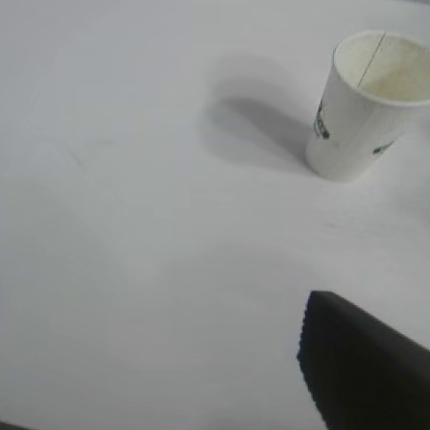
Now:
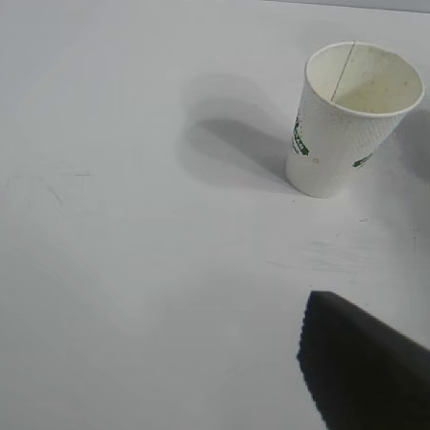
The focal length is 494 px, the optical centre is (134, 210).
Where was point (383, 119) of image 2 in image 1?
[408, 108]
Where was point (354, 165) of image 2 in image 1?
[374, 152]
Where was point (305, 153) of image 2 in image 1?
[326, 137]
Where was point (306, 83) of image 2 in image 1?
[333, 69]
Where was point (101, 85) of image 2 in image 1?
[128, 59]
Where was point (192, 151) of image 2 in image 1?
[214, 129]
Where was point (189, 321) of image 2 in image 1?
[201, 292]
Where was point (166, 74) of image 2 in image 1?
[193, 51]
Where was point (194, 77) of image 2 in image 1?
[221, 55]
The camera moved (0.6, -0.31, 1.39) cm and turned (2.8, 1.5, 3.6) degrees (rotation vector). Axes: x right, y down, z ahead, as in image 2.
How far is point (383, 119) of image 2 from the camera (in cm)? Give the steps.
Match in image 1: (408, 108)
Lens distortion: small
Without the rotation = (408, 108) rotated by (-2.8, -1.5, -3.6) degrees = (383, 118)
Disparity in y = 118 - 119 = -1 px, too small to triangulate
Depth by eye ≈ 36.1 cm
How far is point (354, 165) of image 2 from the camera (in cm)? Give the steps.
Match in image 1: (374, 152)
Lens distortion: small
Without the rotation = (374, 152) rotated by (-2.8, -1.5, -3.6) degrees = (354, 163)
Disparity in y = 163 - 165 = -2 px, too small to triangulate
Depth by eye ≈ 41.3 cm
